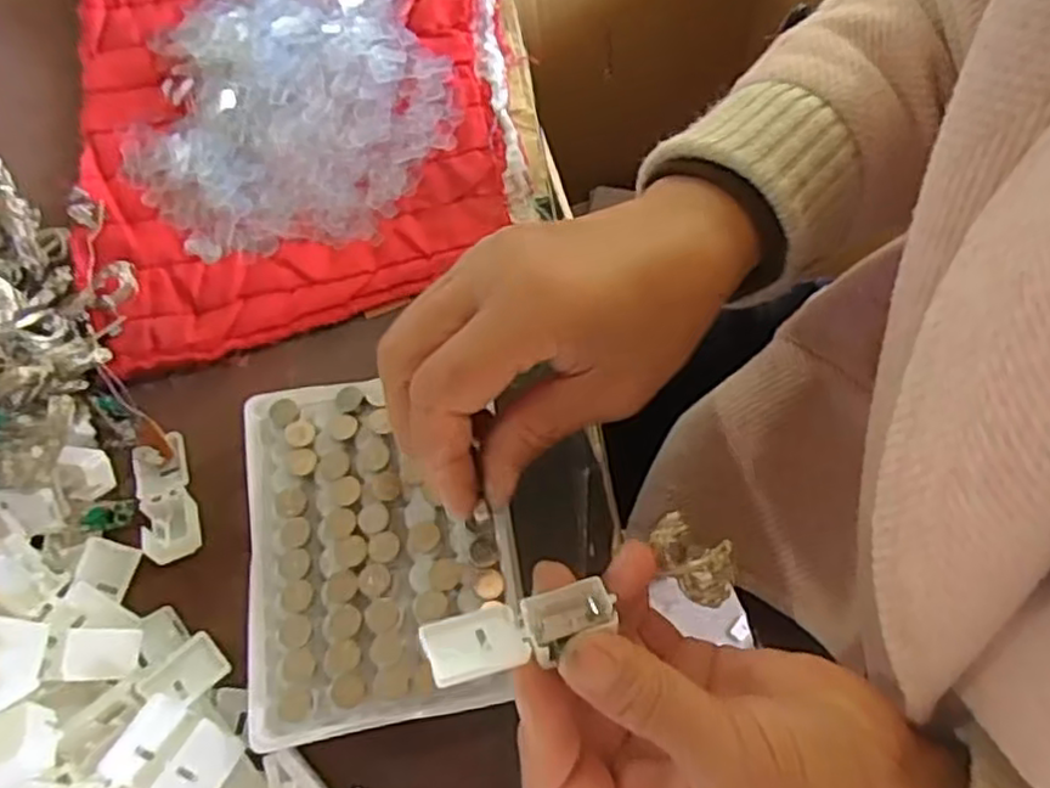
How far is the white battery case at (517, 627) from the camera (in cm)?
22.8
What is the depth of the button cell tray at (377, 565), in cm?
29.6
